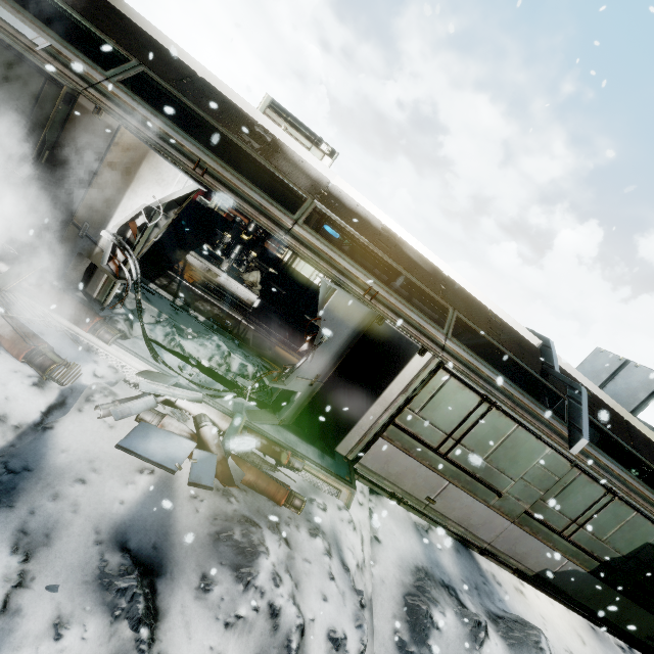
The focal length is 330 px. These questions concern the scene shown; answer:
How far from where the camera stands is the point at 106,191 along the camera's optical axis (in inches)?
187

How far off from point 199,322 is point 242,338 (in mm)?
1334

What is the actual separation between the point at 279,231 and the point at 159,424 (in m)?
3.46

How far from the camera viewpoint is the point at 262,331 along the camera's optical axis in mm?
10594

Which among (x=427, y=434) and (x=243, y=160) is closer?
(x=427, y=434)

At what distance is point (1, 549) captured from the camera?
2.61m

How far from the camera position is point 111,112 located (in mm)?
4949

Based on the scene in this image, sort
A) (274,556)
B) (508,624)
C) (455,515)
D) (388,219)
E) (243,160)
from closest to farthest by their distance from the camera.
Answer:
(274,556)
(508,624)
(455,515)
(388,219)
(243,160)

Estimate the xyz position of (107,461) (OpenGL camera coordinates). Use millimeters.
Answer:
(-2597, -1592, -3875)

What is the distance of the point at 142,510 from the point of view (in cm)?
365

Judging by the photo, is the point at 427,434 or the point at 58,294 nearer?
the point at 58,294

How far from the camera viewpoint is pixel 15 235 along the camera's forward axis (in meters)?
5.37

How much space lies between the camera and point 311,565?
4.00 metres

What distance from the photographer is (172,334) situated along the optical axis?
5918 mm

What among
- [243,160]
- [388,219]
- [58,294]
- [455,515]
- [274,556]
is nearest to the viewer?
[274,556]

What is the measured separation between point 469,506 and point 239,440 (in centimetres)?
498

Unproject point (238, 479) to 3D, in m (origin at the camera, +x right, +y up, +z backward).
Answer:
(-1.27, -2.20, -4.70)

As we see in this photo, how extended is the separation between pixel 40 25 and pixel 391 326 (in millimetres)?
7187

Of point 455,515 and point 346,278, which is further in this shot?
point 455,515

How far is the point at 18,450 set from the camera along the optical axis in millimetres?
3451

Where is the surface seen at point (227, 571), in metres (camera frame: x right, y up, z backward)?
(-1.03, -2.53, -3.38)

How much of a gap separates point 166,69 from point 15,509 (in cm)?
772

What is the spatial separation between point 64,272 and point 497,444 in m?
8.12
